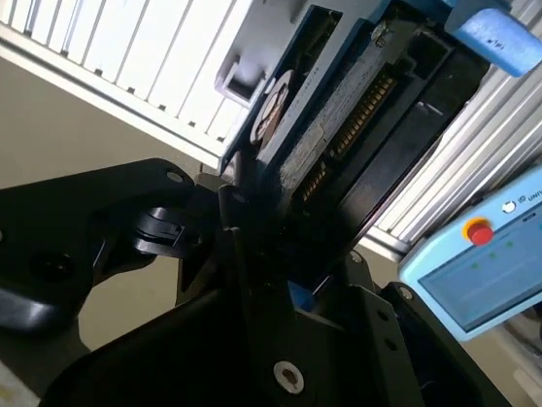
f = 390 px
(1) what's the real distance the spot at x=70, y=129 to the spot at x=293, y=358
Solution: Roughly 145.1cm
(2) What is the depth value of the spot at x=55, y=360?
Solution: Roughly 6.2cm
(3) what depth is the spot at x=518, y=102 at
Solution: Roughly 47.1cm
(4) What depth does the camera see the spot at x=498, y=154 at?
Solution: Roughly 50.5cm
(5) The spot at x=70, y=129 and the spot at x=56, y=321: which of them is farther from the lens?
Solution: The spot at x=70, y=129
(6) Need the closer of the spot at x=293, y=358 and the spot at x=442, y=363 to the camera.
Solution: The spot at x=293, y=358
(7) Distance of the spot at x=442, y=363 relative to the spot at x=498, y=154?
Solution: Roughly 49.0cm
